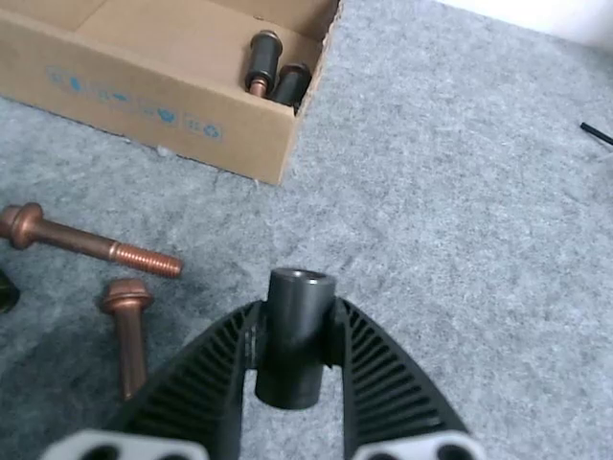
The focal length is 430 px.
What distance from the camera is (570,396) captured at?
0.20 metres

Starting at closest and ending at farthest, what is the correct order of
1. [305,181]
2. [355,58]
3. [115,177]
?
[115,177]
[305,181]
[355,58]

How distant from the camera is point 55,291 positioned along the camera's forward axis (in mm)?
178

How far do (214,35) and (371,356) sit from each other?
10.34 inches

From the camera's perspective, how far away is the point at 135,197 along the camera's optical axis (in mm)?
211

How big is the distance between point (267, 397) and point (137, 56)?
157mm

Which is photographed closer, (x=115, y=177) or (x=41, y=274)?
(x=41, y=274)

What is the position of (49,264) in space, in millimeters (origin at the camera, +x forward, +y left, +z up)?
(184, 114, -14)

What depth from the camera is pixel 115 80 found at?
0.20m

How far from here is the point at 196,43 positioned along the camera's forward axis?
28.4 centimetres

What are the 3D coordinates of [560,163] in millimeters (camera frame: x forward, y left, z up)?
(300, -169, 47)

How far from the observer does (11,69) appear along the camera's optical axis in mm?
206

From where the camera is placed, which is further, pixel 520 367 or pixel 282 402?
pixel 520 367

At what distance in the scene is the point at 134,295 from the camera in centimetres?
17.3

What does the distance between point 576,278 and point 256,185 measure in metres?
0.19

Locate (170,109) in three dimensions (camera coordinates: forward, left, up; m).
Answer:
(0.205, 0.069, 0.057)

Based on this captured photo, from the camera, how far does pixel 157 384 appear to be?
0.09m

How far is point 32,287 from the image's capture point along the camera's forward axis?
0.18 meters

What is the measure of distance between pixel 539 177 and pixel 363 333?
0.23m

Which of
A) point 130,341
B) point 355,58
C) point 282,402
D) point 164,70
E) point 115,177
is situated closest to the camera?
point 282,402

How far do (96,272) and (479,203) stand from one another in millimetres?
209

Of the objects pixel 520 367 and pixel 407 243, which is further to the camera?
pixel 407 243

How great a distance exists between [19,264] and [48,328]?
3.2 cm
